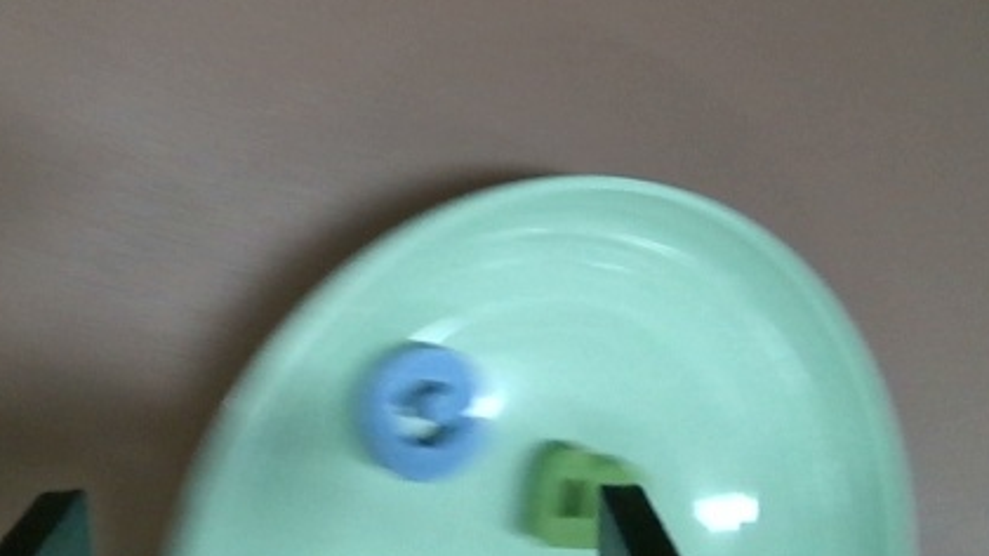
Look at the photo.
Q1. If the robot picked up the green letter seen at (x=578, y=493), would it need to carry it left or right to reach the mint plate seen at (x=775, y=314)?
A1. right

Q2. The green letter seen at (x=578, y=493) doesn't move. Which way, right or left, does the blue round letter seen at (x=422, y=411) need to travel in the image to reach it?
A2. right

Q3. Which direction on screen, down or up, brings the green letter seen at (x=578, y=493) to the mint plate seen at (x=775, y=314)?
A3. up

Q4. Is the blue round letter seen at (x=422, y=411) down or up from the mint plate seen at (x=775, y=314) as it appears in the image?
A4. down

